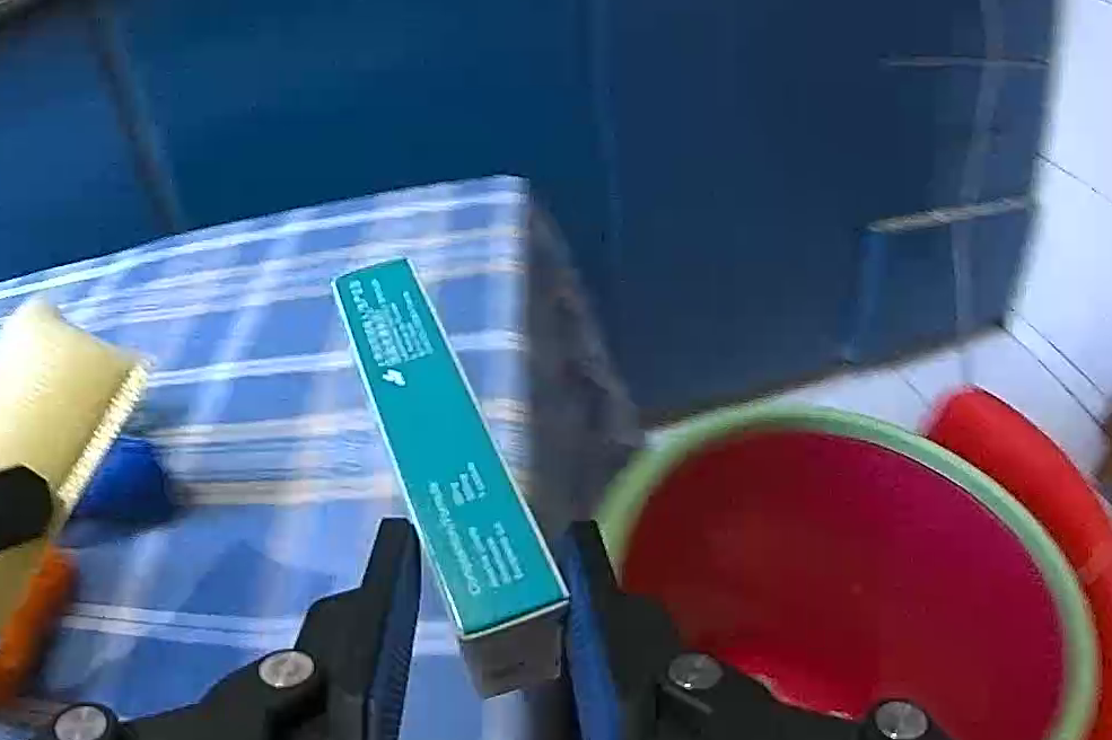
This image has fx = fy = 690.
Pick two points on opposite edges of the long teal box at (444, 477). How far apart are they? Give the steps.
Physical size ~ 1.8 cm
Endpoints: (403, 493), (500, 456)
Apparent size = sqrt((500 - 403)**2 + (493 - 456)**2) = 104 px
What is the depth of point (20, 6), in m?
0.490
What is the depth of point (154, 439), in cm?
31.6
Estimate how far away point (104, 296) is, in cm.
45.3
